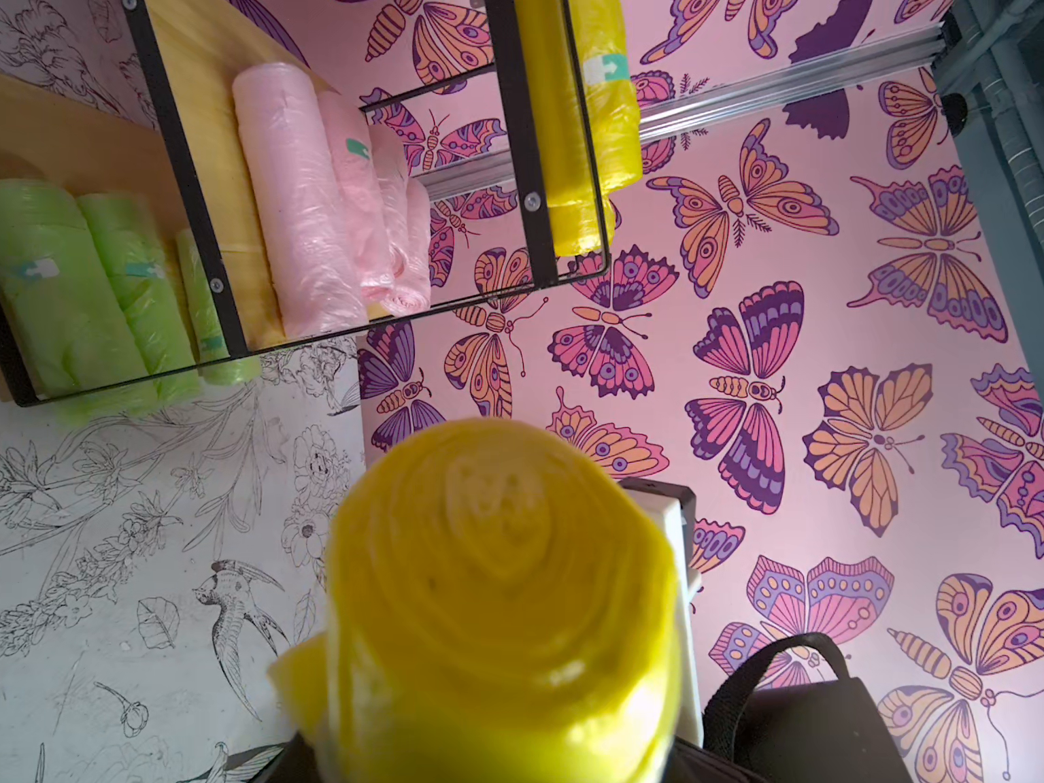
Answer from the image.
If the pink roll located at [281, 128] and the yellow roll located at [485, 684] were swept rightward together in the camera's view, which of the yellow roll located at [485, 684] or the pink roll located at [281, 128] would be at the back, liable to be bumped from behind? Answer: the pink roll
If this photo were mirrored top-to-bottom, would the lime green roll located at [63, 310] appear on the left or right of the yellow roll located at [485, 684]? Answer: left
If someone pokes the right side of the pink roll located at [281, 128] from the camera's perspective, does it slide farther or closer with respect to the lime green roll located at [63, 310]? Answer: closer
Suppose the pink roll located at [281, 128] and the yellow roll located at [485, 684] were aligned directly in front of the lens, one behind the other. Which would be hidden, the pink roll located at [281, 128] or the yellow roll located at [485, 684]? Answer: the pink roll
